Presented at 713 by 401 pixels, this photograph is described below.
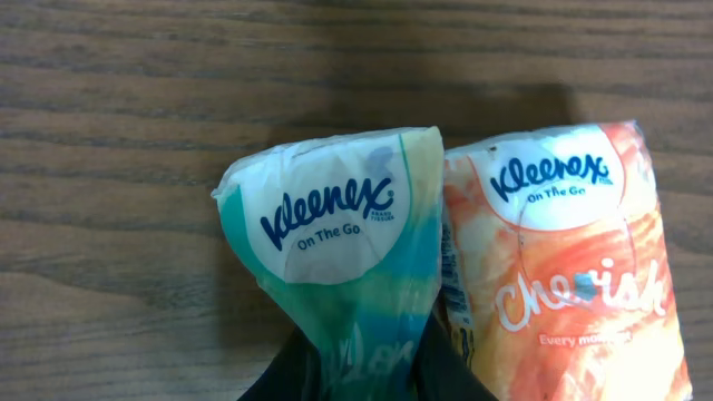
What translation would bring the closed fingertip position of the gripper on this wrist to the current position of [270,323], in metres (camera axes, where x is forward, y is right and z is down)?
(0.015, -0.026, 0.004)

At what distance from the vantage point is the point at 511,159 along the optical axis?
3.47 inches

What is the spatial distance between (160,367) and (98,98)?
0.272 ft

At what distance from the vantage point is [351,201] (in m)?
0.071

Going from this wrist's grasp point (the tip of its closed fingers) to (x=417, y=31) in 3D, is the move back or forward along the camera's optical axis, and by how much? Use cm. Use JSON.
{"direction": "forward", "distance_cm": 2.1}

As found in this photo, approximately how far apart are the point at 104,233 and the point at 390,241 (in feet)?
0.296

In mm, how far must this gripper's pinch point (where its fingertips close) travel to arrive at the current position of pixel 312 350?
22

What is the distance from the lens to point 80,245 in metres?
0.107

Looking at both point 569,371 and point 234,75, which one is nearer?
point 569,371

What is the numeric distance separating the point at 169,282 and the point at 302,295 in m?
0.060

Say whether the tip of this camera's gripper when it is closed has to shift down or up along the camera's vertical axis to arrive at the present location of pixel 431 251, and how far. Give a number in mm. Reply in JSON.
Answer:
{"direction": "up", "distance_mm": 24}

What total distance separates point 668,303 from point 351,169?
8.6cm

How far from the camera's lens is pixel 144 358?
0.351 feet

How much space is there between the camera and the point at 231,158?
0.110 meters

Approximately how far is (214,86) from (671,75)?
153mm

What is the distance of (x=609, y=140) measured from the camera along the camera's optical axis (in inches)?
3.42

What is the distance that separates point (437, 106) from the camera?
0.382ft

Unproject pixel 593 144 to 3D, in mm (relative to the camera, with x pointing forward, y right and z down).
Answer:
(87, 57, -14)

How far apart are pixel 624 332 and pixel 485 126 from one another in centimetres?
6.8

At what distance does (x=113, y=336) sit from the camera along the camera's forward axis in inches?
4.20

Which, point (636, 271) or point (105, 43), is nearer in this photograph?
point (636, 271)

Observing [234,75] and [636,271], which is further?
[234,75]

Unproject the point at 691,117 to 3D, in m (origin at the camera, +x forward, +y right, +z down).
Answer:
(0.124, 0.115, -0.029)

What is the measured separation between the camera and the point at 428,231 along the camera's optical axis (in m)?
0.072

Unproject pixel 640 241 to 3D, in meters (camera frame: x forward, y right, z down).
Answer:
(0.086, 0.068, 0.010)
